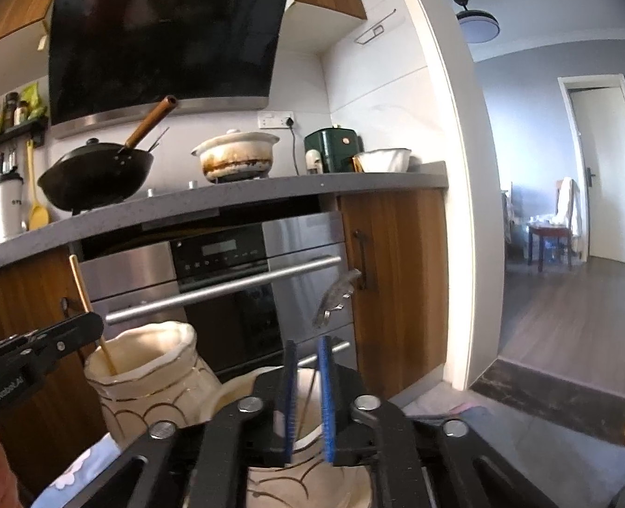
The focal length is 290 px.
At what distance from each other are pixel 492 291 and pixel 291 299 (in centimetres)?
78.2

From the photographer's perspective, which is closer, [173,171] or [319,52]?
[173,171]

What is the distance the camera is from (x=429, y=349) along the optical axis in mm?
921

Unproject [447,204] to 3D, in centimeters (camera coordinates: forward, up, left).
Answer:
(86.7, 16.9, -44.5)

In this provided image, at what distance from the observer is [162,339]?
0.18 metres

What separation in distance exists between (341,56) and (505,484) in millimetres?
1465

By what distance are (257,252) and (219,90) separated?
0.78m

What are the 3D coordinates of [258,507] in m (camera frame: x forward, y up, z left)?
(0.103, -0.131, 0.028)

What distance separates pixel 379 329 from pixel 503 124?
3.25 m

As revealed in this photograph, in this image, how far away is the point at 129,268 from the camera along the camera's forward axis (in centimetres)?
44.9

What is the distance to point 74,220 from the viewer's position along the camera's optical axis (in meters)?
0.36

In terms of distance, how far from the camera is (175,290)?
49.5 centimetres

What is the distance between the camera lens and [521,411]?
0.68m

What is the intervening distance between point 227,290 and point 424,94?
34.91 inches

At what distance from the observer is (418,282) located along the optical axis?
0.84 metres

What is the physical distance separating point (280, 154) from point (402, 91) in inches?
22.36

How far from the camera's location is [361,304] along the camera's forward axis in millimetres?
726

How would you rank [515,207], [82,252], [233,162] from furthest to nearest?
[515,207] → [233,162] → [82,252]

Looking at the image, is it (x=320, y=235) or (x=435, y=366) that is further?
(x=435, y=366)

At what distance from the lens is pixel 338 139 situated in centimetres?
107.6

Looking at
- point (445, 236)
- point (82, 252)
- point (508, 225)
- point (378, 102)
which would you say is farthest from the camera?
point (508, 225)

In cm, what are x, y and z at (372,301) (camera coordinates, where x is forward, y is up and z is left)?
(74.5, -12.4, -15.9)

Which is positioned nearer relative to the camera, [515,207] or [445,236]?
[445,236]
